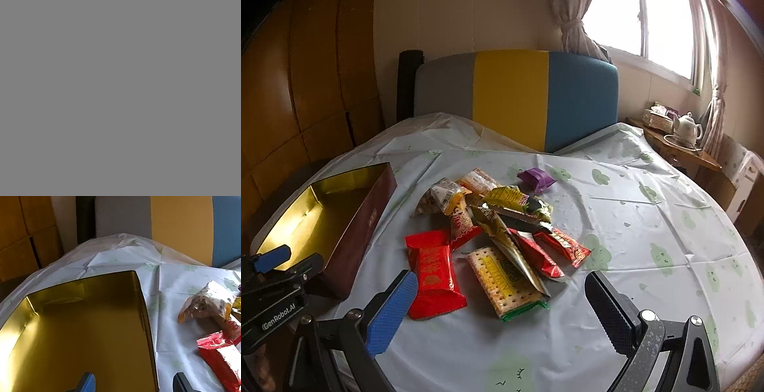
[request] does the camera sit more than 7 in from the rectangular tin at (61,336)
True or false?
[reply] True
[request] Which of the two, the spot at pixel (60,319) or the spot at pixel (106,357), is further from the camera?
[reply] The spot at pixel (60,319)
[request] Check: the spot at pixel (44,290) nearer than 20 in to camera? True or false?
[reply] True
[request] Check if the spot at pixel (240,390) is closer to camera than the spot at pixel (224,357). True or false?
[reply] True
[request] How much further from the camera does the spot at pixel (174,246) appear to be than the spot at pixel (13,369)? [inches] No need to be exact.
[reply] 28 in
